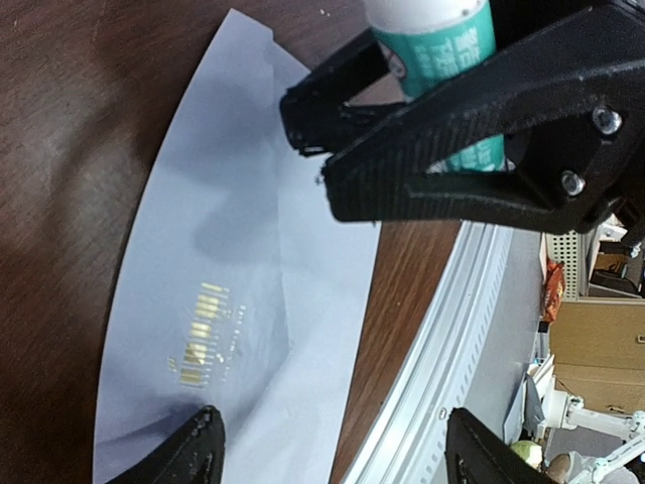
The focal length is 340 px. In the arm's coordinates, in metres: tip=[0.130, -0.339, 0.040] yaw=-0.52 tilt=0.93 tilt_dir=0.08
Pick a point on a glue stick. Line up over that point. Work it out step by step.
Glue stick: at (430, 39)
Going straight down, the gripper lands at: (262, 396)
Error right in the image: about -0.026 m (measured in the arm's xy plane; from this camera angle, the point appears right of the landing spot)
Error up in the image: about 0.086 m
Image right, in the arm's axes = (cos(yaw), sin(yaw)) = (cos(-0.52), sin(-0.52)) = (0.868, -0.497)
Image up, in the arm's axes = (-sin(yaw), cos(yaw)) = (0.497, 0.868)
Move = error right * image right + error up * image up = -0.026 * (0.868, -0.497) + 0.086 * (0.497, 0.868) = (0.020, 0.088) m
Target = tip + move = (0.130, -0.339) + (0.020, 0.088) = (0.150, -0.251) m
Distance to move = sqrt(0.020^2 + 0.088^2) = 0.090 m
Lined up to begin with (within 0.02 m)? 0.090 >= 0.02, so no
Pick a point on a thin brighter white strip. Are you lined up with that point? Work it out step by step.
Thin brighter white strip: at (404, 446)
Going straight down, the gripper lands at: (262, 396)
Error right in the image: about 0.114 m
Error up in the image: about -0.072 m
Image right, in the arm's axes = (cos(yaw), sin(yaw)) = (cos(-0.52), sin(-0.52)) = (0.868, -0.497)
Image up, in the arm's axes = (-sin(yaw), cos(yaw)) = (0.497, 0.868)
Move = error right * image right + error up * image up = 0.114 * (0.868, -0.497) + (-0.072) * (0.497, 0.868) = (0.063, -0.119) m
Target = tip + move = (0.130, -0.339) + (0.063, -0.119) = (0.193, -0.458) m
Distance to move = sqrt(0.063^2 + (-0.119)^2) = 0.135 m
Lined up (within 0.02 m)? 0.135 >= 0.02, so no
